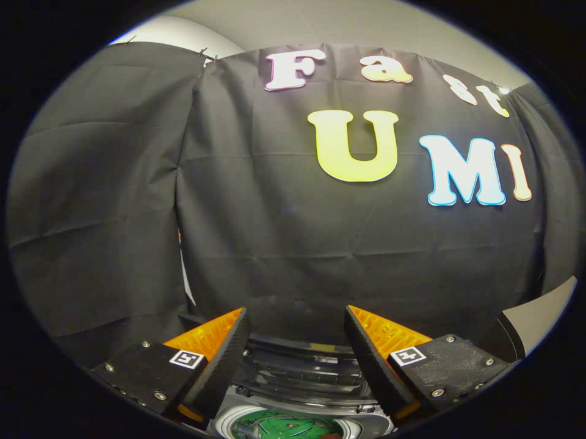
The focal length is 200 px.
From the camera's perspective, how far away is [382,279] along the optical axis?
2.006 feet

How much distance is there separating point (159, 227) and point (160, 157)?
0.901 feet

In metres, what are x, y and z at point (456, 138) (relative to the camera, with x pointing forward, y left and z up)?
(0.511, -0.622, 0.374)

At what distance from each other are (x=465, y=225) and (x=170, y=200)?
3.400ft

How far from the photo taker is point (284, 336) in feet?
2.049

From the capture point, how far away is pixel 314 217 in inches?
25.68

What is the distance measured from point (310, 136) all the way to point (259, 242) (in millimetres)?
464

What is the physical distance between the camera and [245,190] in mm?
653

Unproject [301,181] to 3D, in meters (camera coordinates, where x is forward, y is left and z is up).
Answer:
(0.662, -0.027, 0.148)

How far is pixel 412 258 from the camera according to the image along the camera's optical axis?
0.592 m

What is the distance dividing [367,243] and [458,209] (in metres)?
0.385

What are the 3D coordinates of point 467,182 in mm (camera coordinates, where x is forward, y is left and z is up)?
(512, -636, 169)

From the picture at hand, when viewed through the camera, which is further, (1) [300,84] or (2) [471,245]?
(1) [300,84]

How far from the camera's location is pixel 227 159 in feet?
2.105

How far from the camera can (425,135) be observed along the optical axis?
22.21 inches

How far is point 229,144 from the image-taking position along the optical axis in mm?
645

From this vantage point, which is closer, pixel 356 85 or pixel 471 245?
pixel 471 245

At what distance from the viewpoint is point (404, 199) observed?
610 mm

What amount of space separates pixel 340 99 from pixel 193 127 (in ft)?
1.907

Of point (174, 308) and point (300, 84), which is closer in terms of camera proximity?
point (174, 308)

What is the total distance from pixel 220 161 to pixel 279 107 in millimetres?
332
